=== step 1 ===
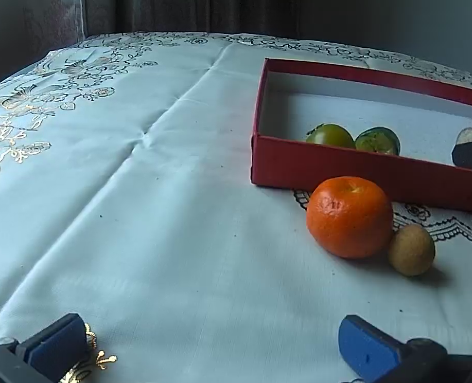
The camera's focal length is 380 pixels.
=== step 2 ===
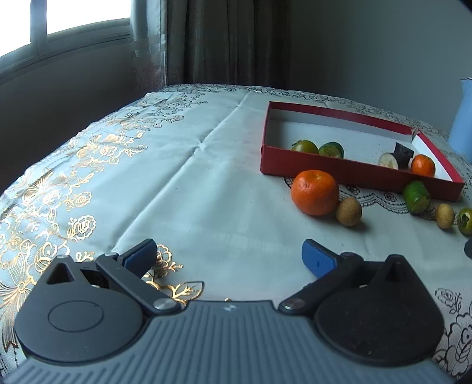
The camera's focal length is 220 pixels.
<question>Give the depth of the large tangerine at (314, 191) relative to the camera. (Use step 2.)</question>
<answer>178 mm, roughly.</answer>
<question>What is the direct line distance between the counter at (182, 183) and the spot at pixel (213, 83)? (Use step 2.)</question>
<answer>Roughly 713 mm.</answer>
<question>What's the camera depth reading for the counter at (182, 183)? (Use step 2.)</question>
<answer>Around 228 mm.</answer>
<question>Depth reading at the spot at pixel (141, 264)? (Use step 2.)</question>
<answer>Estimated at 113 mm.</answer>
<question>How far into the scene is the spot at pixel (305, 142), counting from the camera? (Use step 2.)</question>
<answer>Looks like 231 mm.</answer>
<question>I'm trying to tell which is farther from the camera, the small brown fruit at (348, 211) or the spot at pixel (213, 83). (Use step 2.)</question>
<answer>The spot at pixel (213, 83) is the farther one.</answer>
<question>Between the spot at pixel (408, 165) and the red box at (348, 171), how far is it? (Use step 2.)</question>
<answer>I get 127 mm.</answer>
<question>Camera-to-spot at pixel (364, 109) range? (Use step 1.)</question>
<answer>That's 352 mm.</answer>
